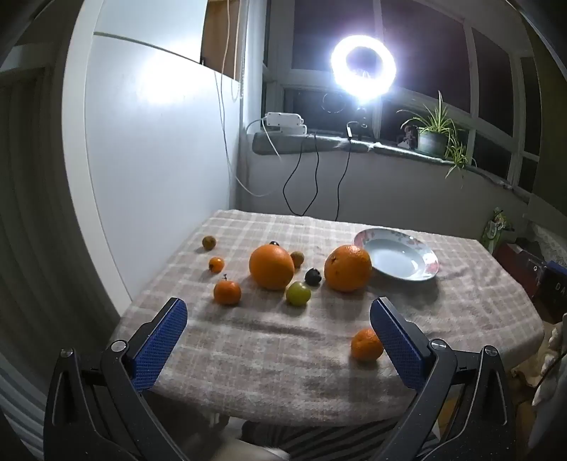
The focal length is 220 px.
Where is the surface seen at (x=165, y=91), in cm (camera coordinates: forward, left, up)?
(29.0, 20.6, 26.0)

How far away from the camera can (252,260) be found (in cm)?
30.9

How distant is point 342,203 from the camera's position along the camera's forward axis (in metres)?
0.79

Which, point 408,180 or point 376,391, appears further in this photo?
point 408,180

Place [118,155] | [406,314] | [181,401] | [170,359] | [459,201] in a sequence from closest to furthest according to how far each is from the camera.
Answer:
1. [181,401]
2. [170,359]
3. [118,155]
4. [406,314]
5. [459,201]

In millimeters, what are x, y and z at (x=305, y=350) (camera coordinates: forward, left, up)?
(225, -30, -131)

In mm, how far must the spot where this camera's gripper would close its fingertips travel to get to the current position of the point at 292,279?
219

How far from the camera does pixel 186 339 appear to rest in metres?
0.23

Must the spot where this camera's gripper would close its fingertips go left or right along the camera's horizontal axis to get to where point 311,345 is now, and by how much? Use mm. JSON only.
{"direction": "right", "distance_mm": 38}

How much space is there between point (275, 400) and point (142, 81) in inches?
18.11

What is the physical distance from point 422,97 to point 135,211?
1.76 meters

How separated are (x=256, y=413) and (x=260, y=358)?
6.6 centimetres

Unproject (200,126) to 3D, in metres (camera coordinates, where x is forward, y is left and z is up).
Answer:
(0.452, 0.189, 0.261)

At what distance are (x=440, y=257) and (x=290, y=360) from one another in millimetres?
419

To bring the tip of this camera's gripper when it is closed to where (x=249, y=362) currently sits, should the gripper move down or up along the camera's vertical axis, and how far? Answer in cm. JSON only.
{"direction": "down", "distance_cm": 10.3}

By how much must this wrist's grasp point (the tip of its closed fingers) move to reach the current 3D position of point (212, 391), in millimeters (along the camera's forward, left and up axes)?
(43, 68, -124)

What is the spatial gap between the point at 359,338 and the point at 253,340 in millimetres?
121

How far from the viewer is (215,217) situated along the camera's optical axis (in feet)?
1.73

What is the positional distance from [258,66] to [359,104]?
478 millimetres

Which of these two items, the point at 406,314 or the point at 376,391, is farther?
the point at 406,314

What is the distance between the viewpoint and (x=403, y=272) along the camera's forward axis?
348 mm

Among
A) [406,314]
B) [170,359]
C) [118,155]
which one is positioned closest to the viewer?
[170,359]

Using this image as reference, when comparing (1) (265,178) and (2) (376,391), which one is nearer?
(2) (376,391)

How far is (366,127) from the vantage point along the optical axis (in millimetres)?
756

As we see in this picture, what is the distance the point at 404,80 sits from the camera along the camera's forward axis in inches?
42.14

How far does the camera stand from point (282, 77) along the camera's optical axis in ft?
3.90

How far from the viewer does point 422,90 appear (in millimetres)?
1071
